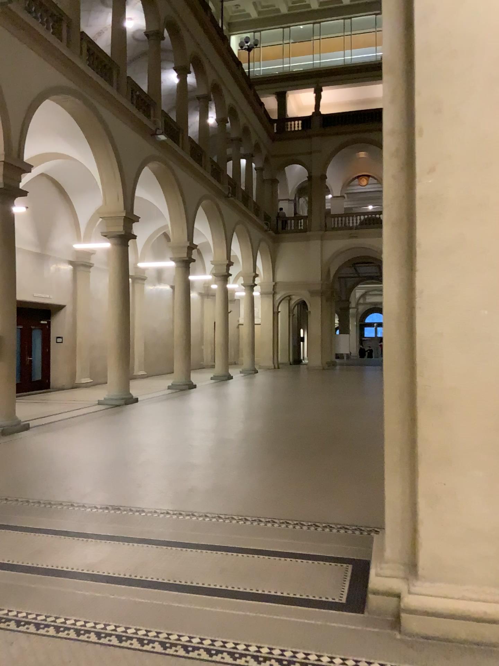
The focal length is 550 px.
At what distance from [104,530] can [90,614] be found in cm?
136

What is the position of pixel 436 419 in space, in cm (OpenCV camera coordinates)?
(104, 51, 305)

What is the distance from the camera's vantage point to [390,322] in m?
3.29

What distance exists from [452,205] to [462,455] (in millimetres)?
1350

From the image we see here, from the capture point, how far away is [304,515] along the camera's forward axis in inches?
189

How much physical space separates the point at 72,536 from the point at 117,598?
118cm

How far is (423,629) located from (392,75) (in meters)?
3.13

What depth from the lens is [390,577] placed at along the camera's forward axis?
124 inches

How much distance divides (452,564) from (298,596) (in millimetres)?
960

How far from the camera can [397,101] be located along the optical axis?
3.26 metres

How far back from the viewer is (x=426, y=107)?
307cm

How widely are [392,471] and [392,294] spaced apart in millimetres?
1034

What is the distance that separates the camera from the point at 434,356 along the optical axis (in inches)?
121

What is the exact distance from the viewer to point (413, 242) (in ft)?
10.2

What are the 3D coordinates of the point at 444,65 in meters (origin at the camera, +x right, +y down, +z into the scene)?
(1.08, -1.44, 3.05)

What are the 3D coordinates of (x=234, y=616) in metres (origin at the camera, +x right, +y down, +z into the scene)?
(-0.08, 1.66, 3.16)

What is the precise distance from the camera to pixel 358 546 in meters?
4.18

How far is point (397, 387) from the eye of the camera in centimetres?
324
